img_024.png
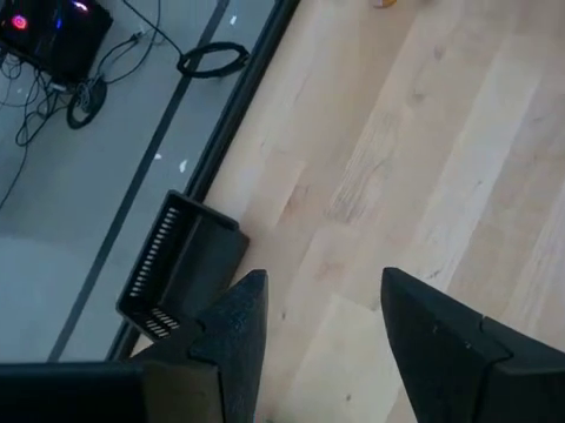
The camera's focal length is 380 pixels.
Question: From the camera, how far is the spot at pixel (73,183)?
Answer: 2.00 meters

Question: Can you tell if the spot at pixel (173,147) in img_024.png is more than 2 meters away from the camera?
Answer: No

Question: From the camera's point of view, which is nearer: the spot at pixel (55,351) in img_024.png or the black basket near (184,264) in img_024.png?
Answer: The black basket near (184,264) in img_024.png

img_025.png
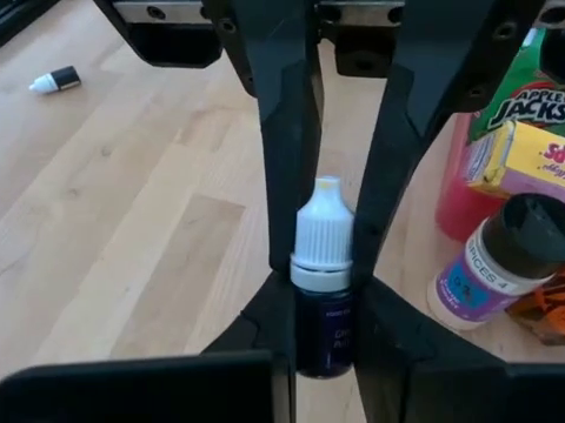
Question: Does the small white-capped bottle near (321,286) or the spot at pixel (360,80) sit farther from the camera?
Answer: The spot at pixel (360,80)

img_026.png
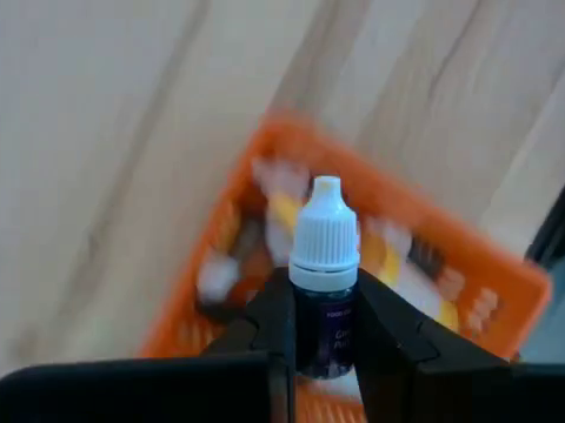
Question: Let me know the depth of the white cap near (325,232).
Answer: 0.08 meters

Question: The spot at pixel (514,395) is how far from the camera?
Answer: 0.04 meters

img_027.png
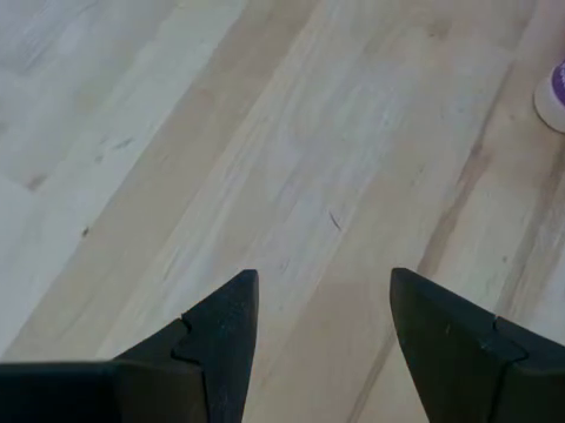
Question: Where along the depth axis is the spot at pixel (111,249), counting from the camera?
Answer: 0.23 meters

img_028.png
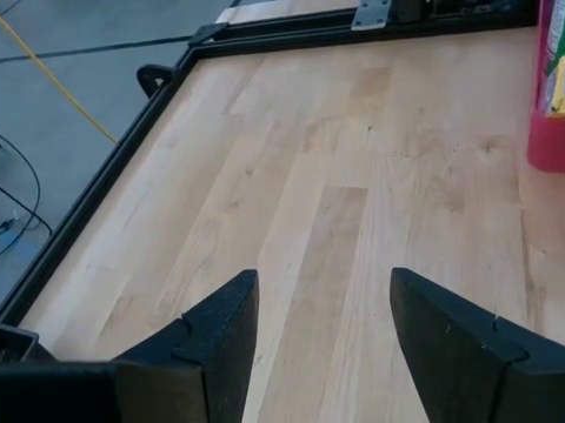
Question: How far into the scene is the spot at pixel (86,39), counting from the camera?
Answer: 3.31 meters

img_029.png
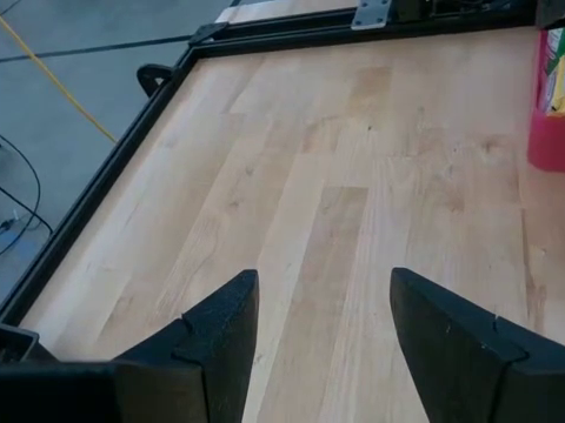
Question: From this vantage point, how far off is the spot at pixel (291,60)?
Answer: 0.59 meters

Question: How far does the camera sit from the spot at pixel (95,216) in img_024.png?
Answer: 1.86 meters

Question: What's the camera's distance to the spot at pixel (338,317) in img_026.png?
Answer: 0.09 meters

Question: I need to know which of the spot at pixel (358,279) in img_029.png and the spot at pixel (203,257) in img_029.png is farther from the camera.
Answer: The spot at pixel (203,257) in img_029.png

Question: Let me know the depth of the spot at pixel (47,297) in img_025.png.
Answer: 0.28 meters

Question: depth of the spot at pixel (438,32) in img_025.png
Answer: 0.09 meters

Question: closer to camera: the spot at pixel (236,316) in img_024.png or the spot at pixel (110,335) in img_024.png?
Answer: The spot at pixel (236,316) in img_024.png

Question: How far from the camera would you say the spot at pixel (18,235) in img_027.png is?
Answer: 0.24 meters

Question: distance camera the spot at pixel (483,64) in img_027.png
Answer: 0.26 meters

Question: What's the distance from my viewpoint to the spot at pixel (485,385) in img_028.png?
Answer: 0.06 meters

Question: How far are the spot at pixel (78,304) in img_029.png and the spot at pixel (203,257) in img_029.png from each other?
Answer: 0.15 meters

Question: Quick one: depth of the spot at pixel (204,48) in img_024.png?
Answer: 1.48 meters

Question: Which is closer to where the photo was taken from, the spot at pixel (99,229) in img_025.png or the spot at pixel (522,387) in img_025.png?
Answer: The spot at pixel (522,387) in img_025.png

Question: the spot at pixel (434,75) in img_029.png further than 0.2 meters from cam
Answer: Yes

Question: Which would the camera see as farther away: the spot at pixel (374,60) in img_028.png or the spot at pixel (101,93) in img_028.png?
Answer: The spot at pixel (101,93) in img_028.png

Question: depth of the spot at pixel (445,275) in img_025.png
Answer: 0.26 meters

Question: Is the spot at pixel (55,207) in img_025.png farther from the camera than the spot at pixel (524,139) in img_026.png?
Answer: Yes

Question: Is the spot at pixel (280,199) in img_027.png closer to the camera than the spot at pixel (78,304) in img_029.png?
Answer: Yes

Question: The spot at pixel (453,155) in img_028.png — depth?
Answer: 0.39 meters

